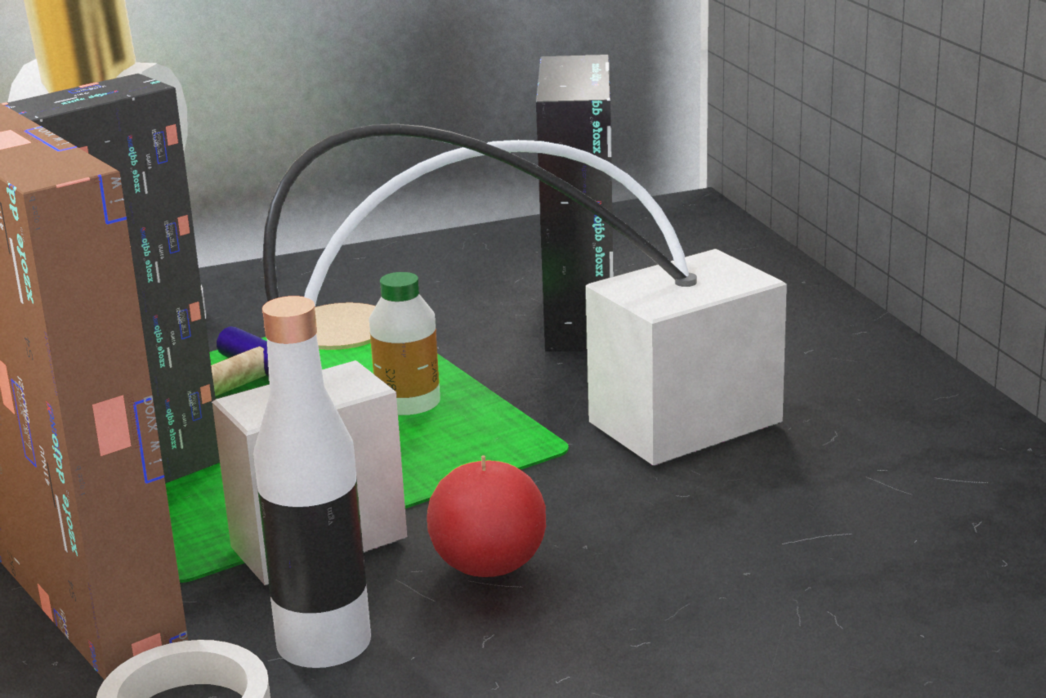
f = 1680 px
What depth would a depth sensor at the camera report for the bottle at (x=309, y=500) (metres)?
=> 0.99 meters
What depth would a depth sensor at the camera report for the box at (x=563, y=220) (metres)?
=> 1.40 meters
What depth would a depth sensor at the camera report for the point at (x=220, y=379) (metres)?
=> 1.37 meters
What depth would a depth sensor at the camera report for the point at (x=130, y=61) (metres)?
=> 1.41 meters
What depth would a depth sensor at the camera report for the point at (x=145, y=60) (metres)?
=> 1.63 meters
